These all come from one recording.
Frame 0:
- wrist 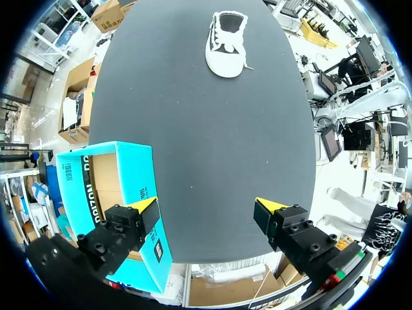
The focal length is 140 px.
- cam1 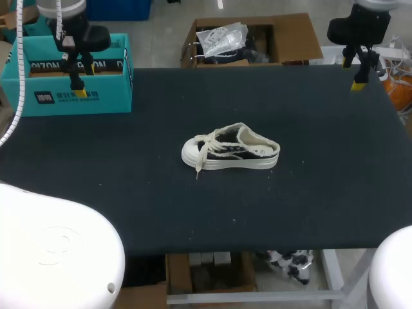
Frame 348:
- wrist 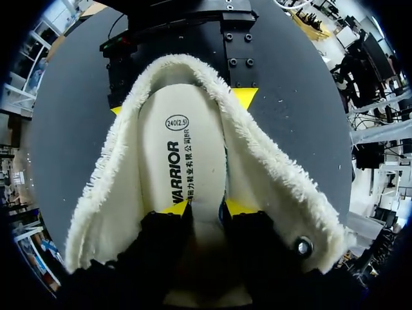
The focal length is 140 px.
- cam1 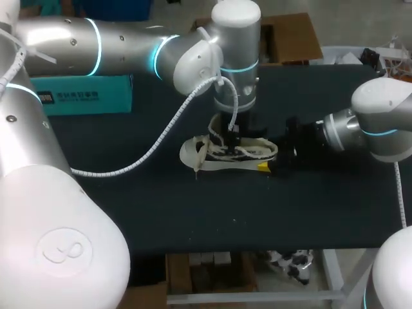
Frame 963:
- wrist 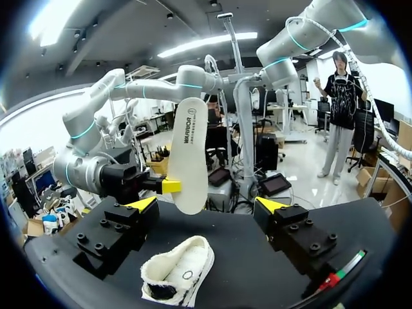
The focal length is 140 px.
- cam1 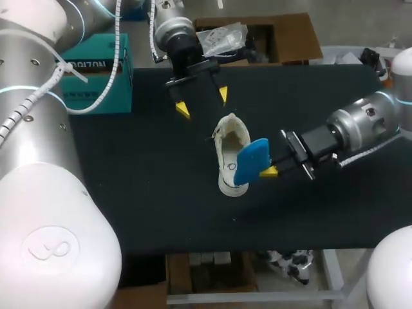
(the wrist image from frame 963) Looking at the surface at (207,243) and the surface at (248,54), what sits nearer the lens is the surface at (207,243).
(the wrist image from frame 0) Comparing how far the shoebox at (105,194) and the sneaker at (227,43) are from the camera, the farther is the shoebox.
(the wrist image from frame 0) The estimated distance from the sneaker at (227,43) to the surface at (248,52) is 0.110 metres.
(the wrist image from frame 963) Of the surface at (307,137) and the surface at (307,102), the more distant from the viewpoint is the surface at (307,102).
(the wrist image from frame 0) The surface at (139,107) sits 0.306 metres from the camera.
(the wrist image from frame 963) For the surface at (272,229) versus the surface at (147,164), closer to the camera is the surface at (272,229).
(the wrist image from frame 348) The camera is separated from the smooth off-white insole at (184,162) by 0.099 metres.
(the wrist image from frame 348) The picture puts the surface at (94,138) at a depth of 0.113 metres.
